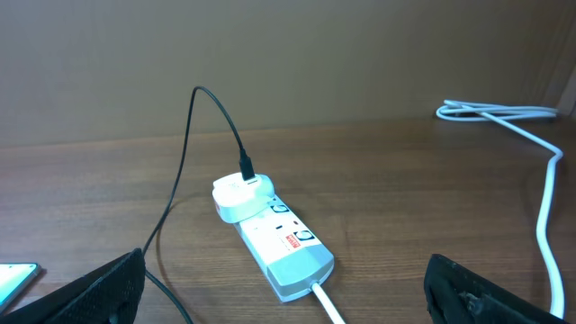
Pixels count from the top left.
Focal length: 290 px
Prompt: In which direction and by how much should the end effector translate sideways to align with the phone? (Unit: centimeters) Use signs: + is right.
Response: -28.9

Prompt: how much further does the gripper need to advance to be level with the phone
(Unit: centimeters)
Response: 16.1

